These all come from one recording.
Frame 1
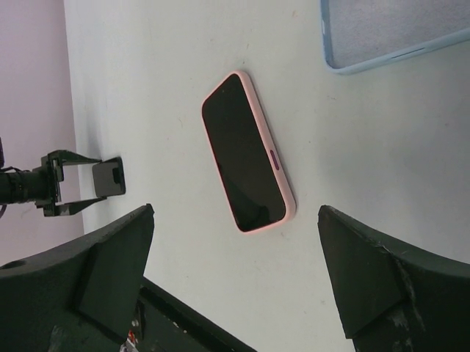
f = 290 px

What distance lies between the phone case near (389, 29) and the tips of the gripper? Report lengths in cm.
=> It measures 14.9 cm.
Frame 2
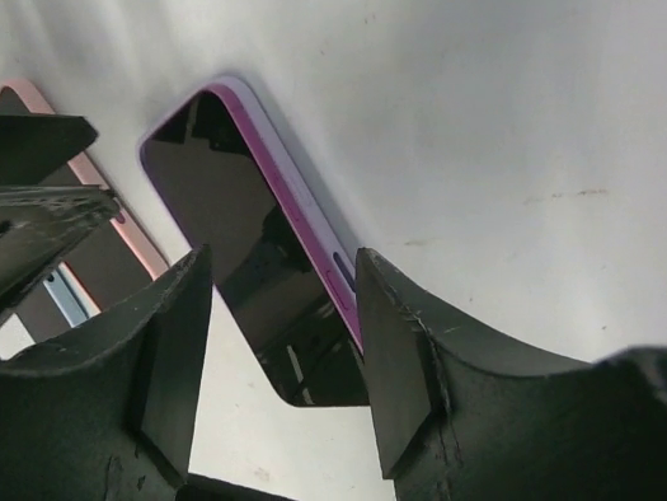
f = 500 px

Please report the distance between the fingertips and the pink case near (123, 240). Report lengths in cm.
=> 15.0 cm, roughly.
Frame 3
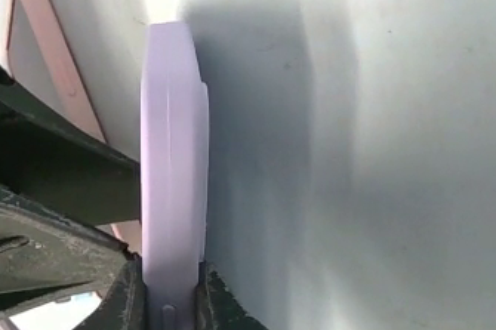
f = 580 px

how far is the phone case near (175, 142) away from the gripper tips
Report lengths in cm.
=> About 3.9 cm straight-line.
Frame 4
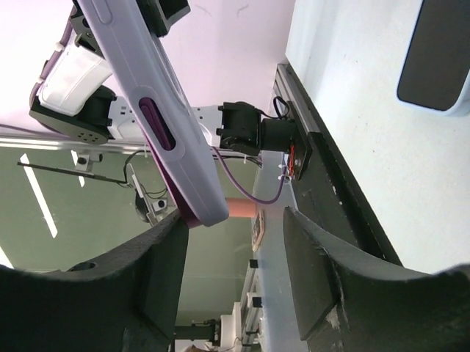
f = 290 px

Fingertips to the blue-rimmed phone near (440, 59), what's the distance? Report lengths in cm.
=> 17.7 cm away.
